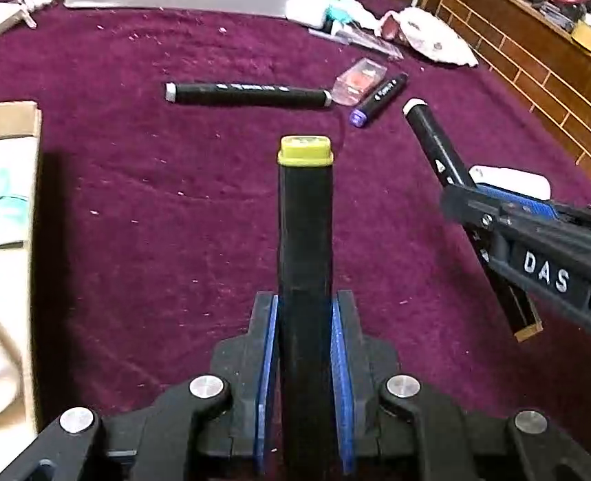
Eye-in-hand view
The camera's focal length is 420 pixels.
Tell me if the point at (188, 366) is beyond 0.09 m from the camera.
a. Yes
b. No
a. Yes

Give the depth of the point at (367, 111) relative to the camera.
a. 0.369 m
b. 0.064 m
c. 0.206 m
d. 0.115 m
a. 0.369 m

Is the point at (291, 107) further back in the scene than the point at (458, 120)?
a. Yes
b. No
b. No

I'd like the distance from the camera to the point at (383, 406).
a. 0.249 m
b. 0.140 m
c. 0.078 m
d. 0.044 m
c. 0.078 m

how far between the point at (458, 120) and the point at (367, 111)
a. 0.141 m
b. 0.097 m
a. 0.141 m

